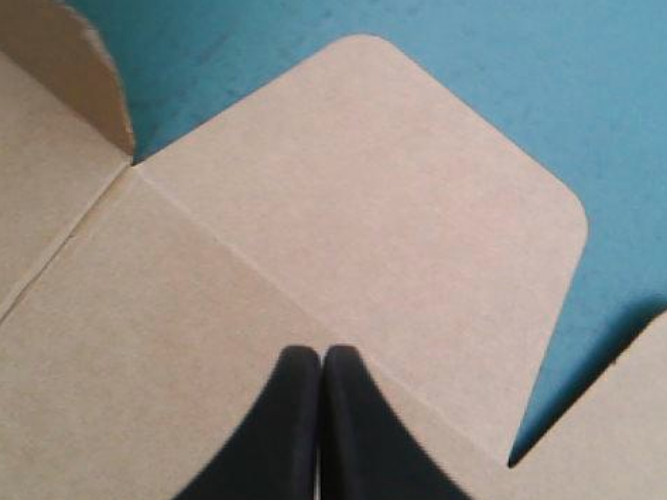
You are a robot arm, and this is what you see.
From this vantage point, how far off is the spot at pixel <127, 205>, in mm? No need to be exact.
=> Approximately 260 millimeters
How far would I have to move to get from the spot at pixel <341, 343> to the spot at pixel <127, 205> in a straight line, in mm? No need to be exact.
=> Approximately 97 millimeters
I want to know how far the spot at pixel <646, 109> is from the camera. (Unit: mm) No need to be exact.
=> Approximately 276 millimeters
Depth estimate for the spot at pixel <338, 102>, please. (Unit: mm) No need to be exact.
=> Approximately 266 millimeters
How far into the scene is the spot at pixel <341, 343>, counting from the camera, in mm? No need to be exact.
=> Approximately 271 millimeters
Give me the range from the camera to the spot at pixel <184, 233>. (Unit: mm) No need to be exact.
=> Approximately 263 millimeters
